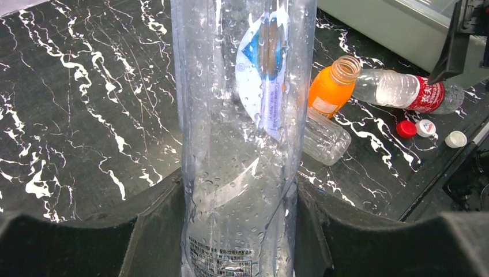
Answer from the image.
Question: When adding a border on one side to centre the white cap @ (455, 141), which side gets the border, left or right?
Answer: Right

Question: Which half of the photo would a careless crop have to discard to lose the bottle @ (389, 89), left or right?
Answer: Right

